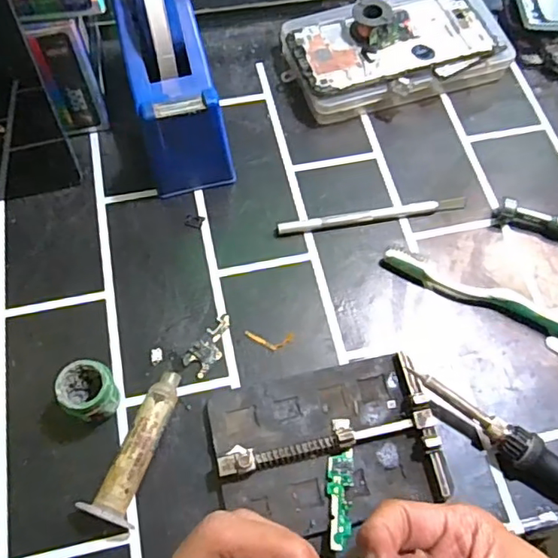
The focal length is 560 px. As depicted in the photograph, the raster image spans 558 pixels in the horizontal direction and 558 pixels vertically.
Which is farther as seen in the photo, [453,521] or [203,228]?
[203,228]

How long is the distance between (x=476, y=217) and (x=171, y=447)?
0.863 feet

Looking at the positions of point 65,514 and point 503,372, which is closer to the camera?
point 65,514

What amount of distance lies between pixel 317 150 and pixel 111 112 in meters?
0.162

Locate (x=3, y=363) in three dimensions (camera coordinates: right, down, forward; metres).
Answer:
(-0.172, 0.053, 0.349)

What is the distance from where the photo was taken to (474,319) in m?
0.368

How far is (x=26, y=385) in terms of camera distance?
1.129 ft

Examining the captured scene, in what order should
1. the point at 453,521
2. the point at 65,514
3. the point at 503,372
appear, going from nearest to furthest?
the point at 453,521 → the point at 65,514 → the point at 503,372

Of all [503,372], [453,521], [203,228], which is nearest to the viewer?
[453,521]

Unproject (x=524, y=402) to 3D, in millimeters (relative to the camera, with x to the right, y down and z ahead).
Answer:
(154, 77, 350)

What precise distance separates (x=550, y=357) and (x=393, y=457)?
0.412 feet

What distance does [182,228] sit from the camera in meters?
0.395

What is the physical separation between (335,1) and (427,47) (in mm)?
106

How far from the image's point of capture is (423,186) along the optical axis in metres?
0.416

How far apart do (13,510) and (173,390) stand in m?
0.109

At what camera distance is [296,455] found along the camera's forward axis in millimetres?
316

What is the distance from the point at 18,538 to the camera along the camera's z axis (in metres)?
0.308

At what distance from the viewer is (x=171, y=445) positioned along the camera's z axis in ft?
1.091

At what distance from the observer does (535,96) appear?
0.458 m

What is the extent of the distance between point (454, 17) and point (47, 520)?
45.9cm

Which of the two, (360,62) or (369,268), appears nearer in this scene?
(369,268)

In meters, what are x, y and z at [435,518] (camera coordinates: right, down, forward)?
(0.065, 0.099, 0.231)

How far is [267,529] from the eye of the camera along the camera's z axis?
19.7 centimetres
